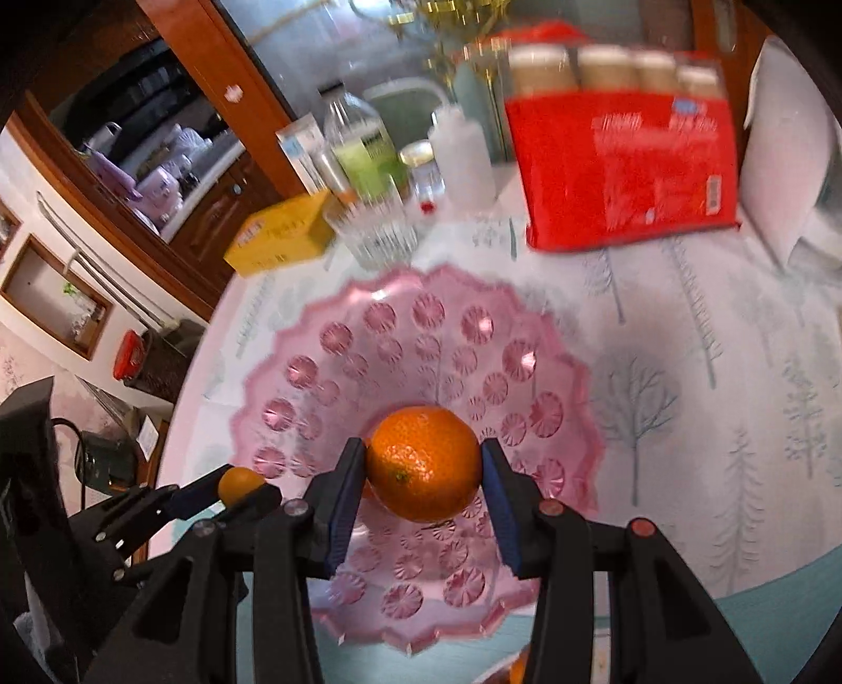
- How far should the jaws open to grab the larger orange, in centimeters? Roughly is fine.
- 4 cm.
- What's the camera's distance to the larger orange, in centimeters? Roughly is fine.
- 10 cm.
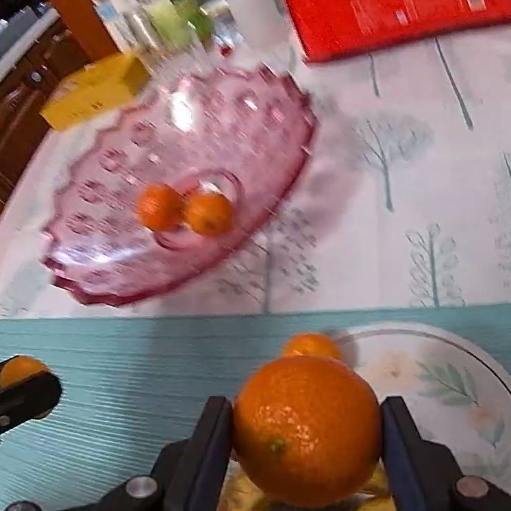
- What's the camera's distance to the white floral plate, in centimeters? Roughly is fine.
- 25 cm.
